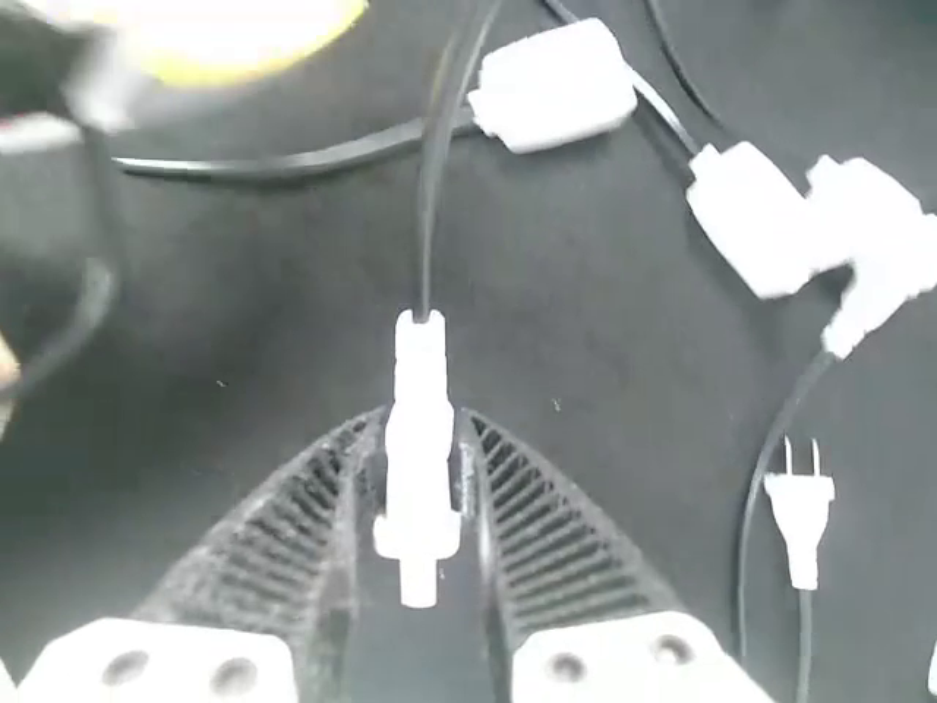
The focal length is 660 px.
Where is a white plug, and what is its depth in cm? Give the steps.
Location: (801, 498)
Edge pixels: (777, 519), (829, 505)
Size in the image = √((829 − 777)² + (519 − 505)²) = 54 px
Actual size ≈ 2.1 cm
Depth = focal length × actual size / size in the image = 660 × 2.1 / 54 = 25.7 cm
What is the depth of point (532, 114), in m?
0.242
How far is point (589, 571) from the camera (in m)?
0.090
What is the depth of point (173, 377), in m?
0.227
